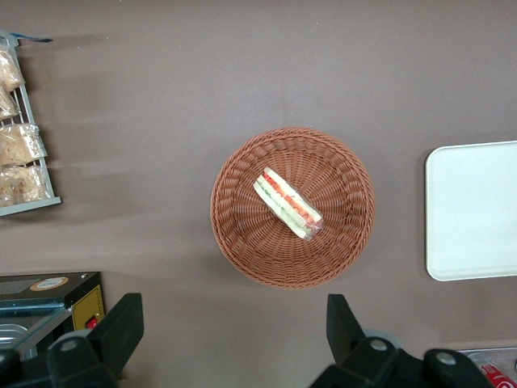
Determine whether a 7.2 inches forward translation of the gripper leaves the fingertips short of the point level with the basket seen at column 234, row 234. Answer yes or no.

Yes.

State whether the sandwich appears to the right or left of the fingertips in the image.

Right.

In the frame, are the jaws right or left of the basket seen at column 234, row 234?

Right.

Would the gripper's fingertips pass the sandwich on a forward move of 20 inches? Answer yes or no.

Yes.

